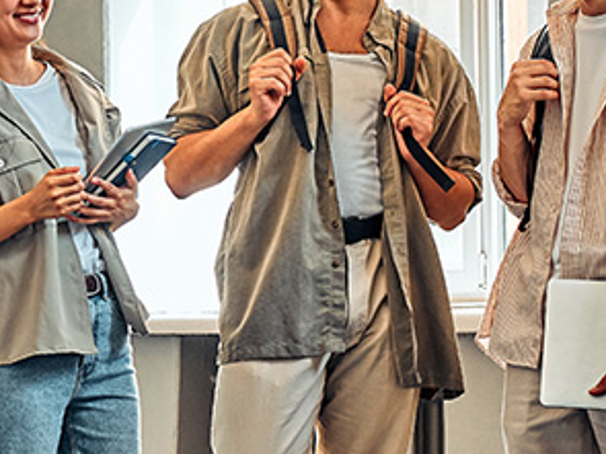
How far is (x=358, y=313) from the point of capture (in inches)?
130

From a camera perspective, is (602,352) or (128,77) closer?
(602,352)

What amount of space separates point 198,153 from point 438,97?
19.4 inches

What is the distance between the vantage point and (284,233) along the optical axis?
3272 millimetres

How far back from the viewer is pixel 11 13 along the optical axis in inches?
122

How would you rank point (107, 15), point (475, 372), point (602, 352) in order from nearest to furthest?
point (602, 352) < point (475, 372) < point (107, 15)

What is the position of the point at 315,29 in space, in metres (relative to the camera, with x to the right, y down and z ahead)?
(0.02, -0.39, 3.41)

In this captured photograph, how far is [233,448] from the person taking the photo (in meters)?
3.32

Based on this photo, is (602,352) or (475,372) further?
(475,372)

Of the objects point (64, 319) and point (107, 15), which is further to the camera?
point (107, 15)

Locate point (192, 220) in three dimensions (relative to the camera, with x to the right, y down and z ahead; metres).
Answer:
(-0.39, -0.02, 6.05)

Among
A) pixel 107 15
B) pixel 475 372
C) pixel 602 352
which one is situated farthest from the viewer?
pixel 107 15

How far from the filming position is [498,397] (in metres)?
4.25

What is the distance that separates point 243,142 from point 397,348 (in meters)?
0.49

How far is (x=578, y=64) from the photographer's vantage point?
313 cm

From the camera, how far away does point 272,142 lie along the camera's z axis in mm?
3341

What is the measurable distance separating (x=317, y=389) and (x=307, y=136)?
0.49 metres

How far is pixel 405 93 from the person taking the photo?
3274 millimetres

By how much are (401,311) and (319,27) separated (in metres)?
0.59

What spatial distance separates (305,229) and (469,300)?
1646mm

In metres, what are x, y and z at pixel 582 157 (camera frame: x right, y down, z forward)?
(0.49, -0.12, 3.06)

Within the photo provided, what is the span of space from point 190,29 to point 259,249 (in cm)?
276

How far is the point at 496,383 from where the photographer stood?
4255mm
